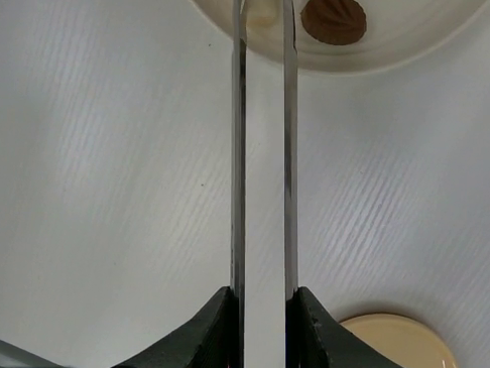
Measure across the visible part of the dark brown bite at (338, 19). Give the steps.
Actual size ~ 3.4 cm
Opposite edges: (301, 19), (365, 19)
Size in pixels = 365 - 301 = 64 px
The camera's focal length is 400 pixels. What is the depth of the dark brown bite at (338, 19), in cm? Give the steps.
Distance from the camera = focal length * actual size / size in pixels = 400 * 3.4 / 64 = 21.2 cm
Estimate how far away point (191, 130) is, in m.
0.24
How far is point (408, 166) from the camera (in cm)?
24.7
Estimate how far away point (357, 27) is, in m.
0.21
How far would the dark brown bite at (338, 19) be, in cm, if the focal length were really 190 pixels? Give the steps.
Distance from the camera = focal length * actual size / size in pixels = 190 * 3.4 / 64 = 10.1 cm
